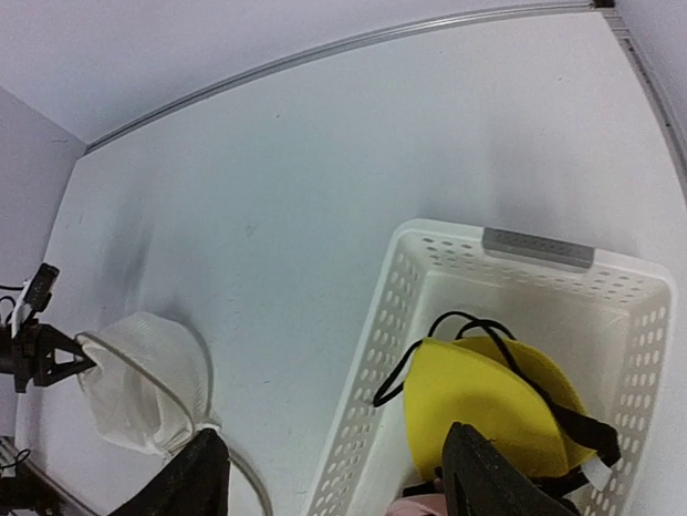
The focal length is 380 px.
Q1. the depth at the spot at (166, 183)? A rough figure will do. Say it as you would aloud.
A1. Five hundred fifty millimetres

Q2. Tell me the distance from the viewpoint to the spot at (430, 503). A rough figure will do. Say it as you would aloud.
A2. Two hundred nineteen millimetres

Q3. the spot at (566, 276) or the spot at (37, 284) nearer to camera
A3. The spot at (566, 276)

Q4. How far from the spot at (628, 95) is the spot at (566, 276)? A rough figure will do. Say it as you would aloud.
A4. Two hundred forty-eight millimetres

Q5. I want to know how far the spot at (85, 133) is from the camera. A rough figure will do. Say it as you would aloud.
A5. Seven hundred sixty-seven millimetres

